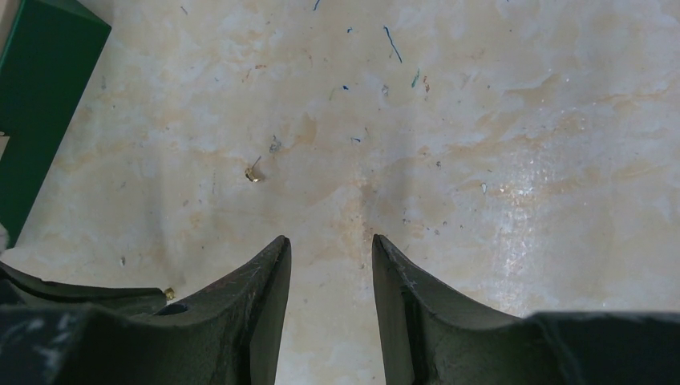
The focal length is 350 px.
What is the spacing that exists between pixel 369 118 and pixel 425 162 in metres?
0.045

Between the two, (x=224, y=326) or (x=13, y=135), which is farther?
(x=13, y=135)

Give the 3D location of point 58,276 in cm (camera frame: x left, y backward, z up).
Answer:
(25.7, -31.1, -7.4)

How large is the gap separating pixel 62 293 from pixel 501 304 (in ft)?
0.832

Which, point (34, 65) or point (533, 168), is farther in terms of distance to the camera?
point (34, 65)

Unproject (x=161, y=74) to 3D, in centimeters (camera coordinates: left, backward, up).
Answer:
(13.3, -25.7, 8.9)

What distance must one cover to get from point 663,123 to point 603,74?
0.040 meters

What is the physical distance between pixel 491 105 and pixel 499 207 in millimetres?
61

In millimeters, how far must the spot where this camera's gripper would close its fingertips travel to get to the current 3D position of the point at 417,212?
90

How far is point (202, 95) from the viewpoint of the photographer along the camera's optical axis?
25.0 centimetres

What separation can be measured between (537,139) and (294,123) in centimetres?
15.0

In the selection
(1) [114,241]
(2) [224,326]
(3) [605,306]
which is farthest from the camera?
(1) [114,241]

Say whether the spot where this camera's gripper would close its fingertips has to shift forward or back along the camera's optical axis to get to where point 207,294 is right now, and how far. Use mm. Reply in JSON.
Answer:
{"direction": "back", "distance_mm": 65}

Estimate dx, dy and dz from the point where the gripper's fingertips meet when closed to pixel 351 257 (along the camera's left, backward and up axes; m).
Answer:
(-0.012, -0.088, -0.022)

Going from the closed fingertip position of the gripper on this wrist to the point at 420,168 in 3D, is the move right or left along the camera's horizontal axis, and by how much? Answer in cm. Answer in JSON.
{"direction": "right", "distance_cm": 5.4}

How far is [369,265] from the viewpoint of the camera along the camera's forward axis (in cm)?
23.4

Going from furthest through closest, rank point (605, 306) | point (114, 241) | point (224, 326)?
1. point (114, 241)
2. point (605, 306)
3. point (224, 326)

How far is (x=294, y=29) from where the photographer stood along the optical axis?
22.6 cm

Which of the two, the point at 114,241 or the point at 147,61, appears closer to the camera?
the point at 147,61

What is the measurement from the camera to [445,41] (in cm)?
20.4

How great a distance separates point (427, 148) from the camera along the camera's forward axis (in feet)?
0.704

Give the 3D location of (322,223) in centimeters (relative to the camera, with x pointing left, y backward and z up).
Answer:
(1.2, -23.9, -2.0)

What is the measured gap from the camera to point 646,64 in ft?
0.591

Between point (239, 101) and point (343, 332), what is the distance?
17.9 cm

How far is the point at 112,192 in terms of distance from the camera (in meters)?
0.283

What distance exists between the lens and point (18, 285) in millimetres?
165

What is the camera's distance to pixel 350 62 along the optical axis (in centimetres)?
22.0
